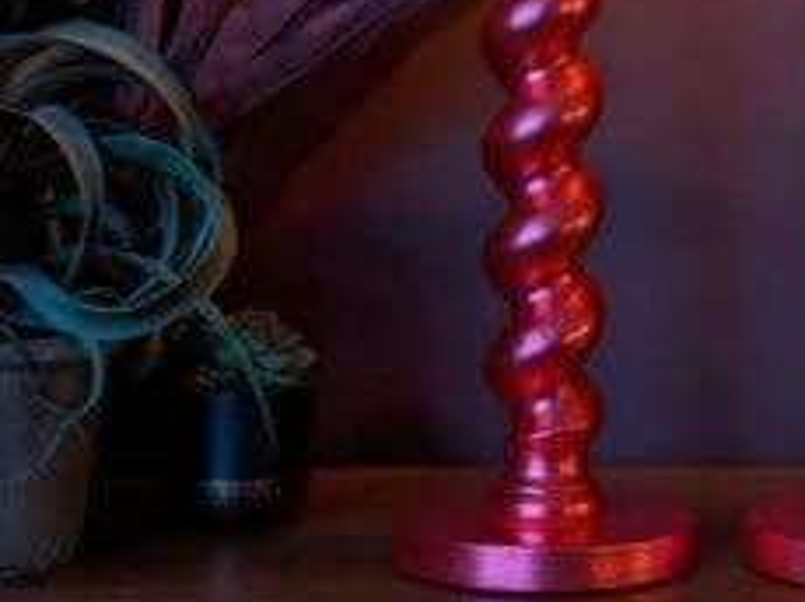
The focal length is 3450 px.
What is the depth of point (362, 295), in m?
1.95
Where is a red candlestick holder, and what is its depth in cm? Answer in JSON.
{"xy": [544, 281], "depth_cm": 165.1}
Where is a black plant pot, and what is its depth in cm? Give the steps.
Location: (246, 456)
Edges: (215, 526), (274, 390)
Size in the image = √((274 − 215)² + (526 − 390)²) = 148 px
Real size ≈ 7.5 cm
Distance = focal length × real size ÷ size in the image = 3450 × 7.5 ÷ 148 = 174.8 cm
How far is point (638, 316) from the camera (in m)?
1.95
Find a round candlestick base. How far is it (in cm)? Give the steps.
Location: (547, 565)
Edges: (397, 551), (694, 547)
Size in the image = √((694 − 397)² + (551 − 547)²) = 297 px
Real size ≈ 13.9 cm
Distance = focal length × real size ÷ size in the image = 3450 × 13.9 ÷ 297 = 161.5 cm
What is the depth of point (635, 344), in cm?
194.4
